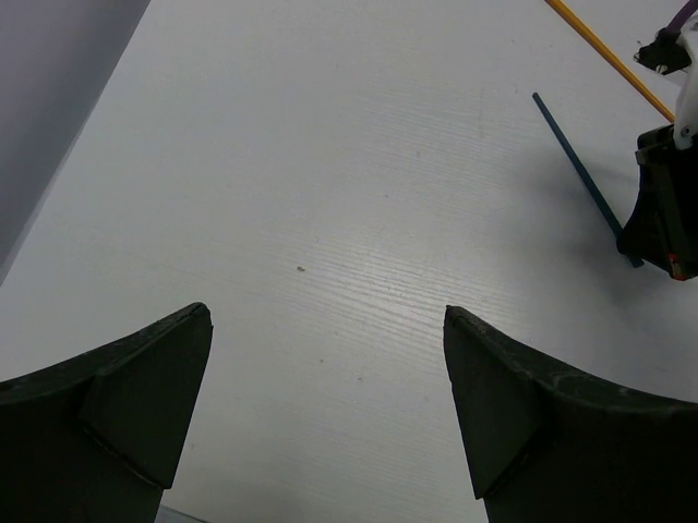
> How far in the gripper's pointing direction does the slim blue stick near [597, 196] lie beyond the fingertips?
About 20.8 centimeters, forward only.
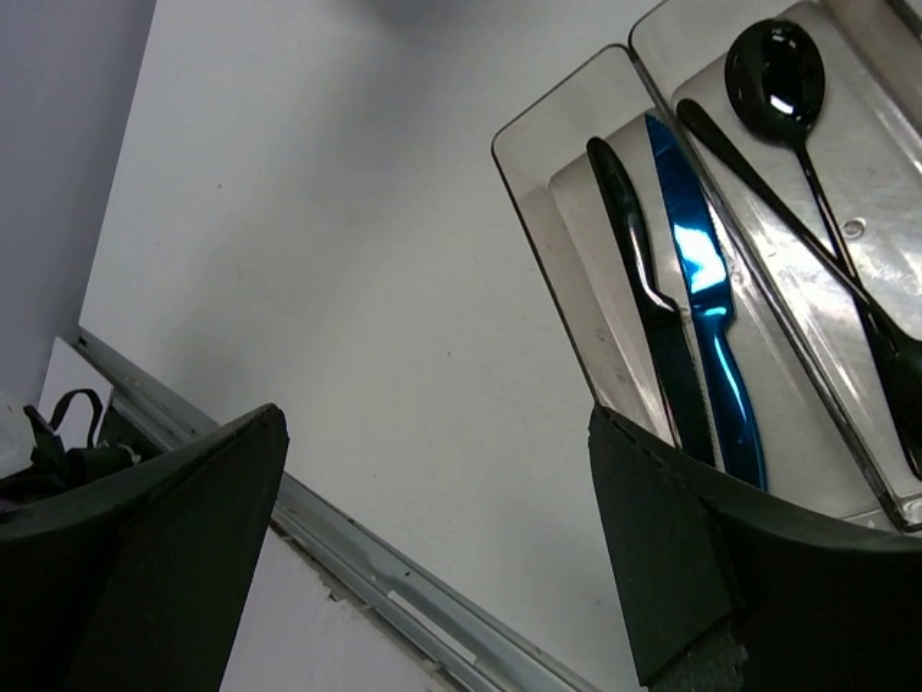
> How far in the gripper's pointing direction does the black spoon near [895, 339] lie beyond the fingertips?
About 6.9 centimeters, forward only.
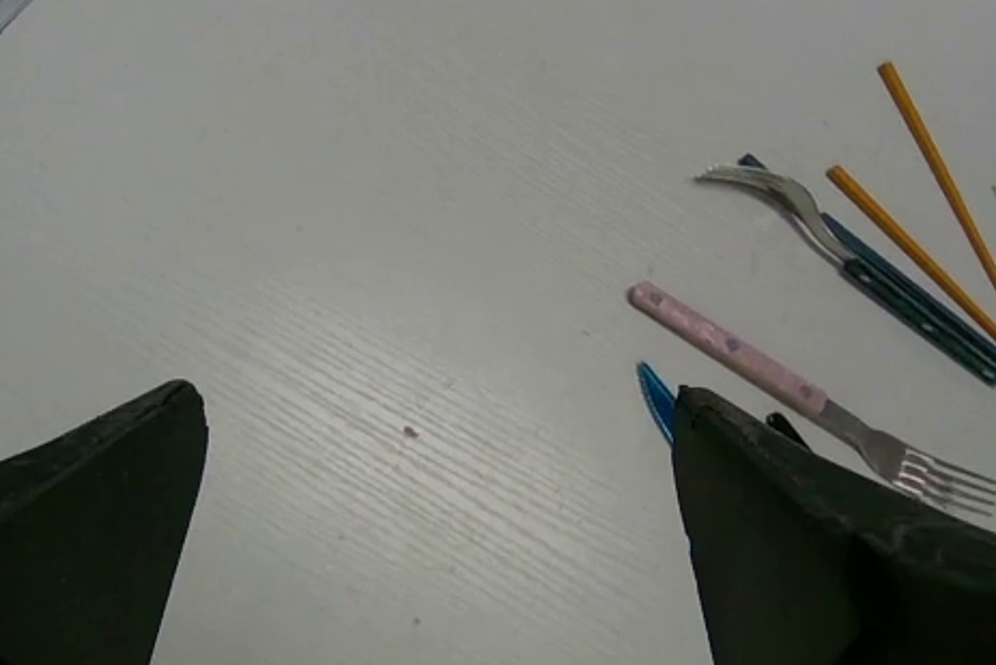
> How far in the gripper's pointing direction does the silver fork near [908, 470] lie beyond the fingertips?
About 13.5 centimeters, forward only.
